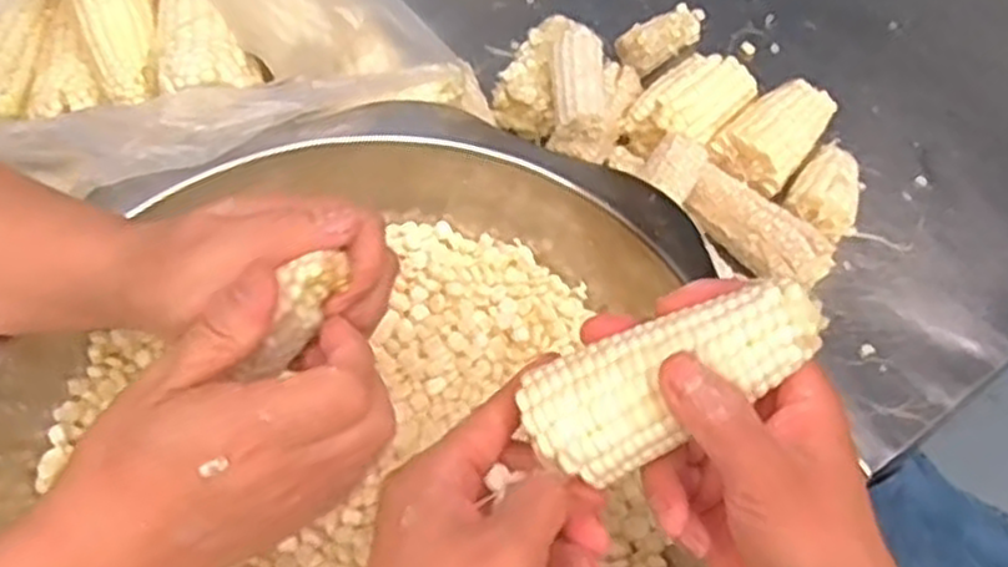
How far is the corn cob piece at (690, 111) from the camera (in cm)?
62.7
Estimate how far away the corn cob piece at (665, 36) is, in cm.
68.5
